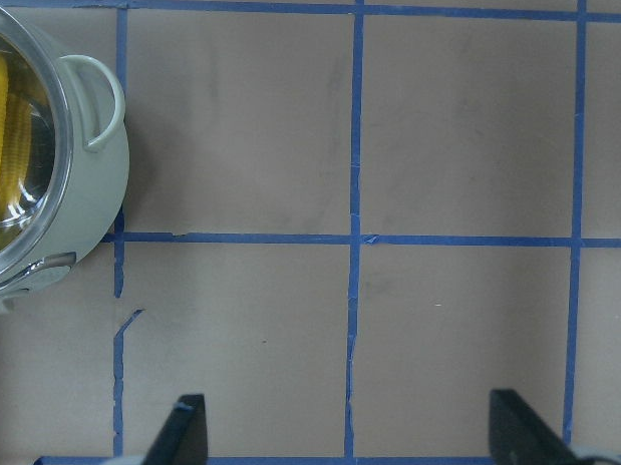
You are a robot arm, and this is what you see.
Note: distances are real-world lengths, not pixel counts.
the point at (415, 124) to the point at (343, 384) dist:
0.28 m
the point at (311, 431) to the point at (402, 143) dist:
0.32 m
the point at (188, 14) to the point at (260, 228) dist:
0.23 m
